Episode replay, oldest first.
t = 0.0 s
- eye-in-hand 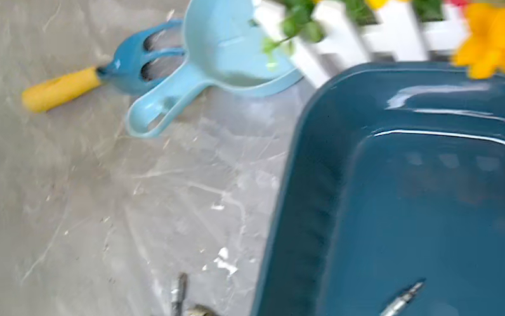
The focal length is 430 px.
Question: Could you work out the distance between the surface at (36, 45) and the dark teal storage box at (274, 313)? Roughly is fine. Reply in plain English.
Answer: Straight-line distance, the surface at (36, 45) to the dark teal storage box at (274, 313): 473 millimeters.

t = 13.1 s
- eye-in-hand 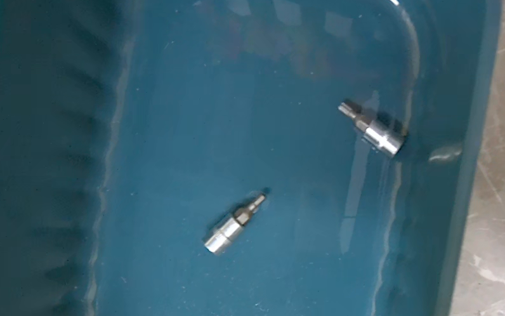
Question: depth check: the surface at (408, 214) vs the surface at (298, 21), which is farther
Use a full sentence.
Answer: Of the surface at (408, 214) and the surface at (298, 21), the camera is farther from the surface at (298, 21).

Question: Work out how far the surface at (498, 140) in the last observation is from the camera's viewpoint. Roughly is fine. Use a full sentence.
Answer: Along the camera's viewing axis, the surface at (498, 140) in the last observation is 202 millimeters out.

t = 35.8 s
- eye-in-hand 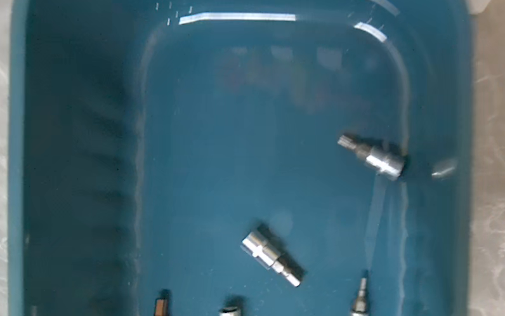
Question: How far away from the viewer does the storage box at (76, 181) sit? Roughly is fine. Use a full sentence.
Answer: The photo places the storage box at (76, 181) at a depth of 203 millimeters.

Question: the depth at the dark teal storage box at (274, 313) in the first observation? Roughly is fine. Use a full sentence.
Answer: The z-distance from the camera to the dark teal storage box at (274, 313) in the first observation is 281 millimeters.

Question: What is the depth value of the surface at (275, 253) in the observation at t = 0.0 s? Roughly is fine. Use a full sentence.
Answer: The surface at (275, 253) in the observation at t = 0.0 s is at a depth of 277 millimeters.

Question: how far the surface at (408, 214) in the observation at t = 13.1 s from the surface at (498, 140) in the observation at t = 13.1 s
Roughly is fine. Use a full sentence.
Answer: The direct distance between the surface at (408, 214) in the observation at t = 13.1 s and the surface at (498, 140) in the observation at t = 13.1 s works out to 65 millimeters.

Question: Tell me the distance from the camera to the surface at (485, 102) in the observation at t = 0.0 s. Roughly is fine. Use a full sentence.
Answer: Looking through the camera, the surface at (485, 102) in the observation at t = 0.0 s is about 246 millimeters away.

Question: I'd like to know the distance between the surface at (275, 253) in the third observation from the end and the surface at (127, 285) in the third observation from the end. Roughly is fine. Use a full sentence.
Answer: The vector from the surface at (275, 253) in the third observation from the end to the surface at (127, 285) in the third observation from the end has a length of 196 millimeters.

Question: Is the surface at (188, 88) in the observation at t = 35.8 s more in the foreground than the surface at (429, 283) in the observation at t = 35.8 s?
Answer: No

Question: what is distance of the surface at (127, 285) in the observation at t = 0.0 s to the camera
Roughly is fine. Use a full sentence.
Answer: The distance from the camera to the surface at (127, 285) in the observation at t = 0.0 s is 418 millimeters.

